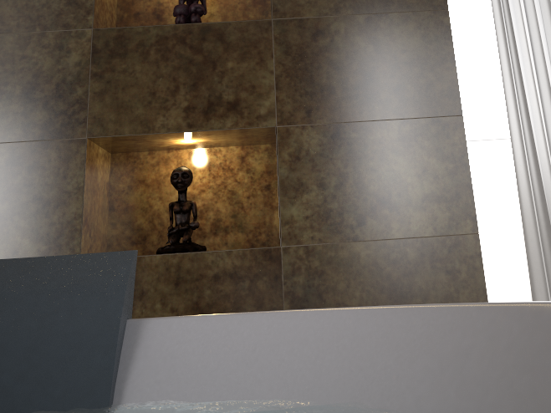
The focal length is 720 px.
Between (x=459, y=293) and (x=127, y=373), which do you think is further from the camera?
(x=459, y=293)

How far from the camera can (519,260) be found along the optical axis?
15.2 feet

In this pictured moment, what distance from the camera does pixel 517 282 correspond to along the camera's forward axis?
463 centimetres

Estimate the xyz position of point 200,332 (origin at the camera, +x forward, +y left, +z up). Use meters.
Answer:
(1.36, 0.13, -0.21)

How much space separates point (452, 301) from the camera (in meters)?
2.21

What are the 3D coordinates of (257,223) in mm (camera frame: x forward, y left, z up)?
(2546, 58, -52)

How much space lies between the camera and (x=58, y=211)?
2.29 metres

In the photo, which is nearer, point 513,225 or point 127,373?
point 127,373

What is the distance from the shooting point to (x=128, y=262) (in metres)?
1.47

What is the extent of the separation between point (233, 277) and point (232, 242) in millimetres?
310

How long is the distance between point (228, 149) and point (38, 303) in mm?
1232

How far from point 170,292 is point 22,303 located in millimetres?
843

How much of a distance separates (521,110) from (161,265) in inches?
46.1

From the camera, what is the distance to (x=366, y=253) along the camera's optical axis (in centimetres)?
223

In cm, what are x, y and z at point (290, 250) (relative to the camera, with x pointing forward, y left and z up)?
(225, -5, -12)

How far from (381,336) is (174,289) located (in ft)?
3.91

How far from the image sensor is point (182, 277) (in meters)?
2.25

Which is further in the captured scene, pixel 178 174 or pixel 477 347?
pixel 178 174

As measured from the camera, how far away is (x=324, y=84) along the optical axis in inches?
90.1

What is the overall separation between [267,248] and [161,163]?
0.56 m

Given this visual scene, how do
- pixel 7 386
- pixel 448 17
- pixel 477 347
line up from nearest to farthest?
1. pixel 477 347
2. pixel 7 386
3. pixel 448 17

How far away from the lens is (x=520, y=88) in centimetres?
220

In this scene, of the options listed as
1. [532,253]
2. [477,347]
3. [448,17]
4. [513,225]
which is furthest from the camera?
[513,225]
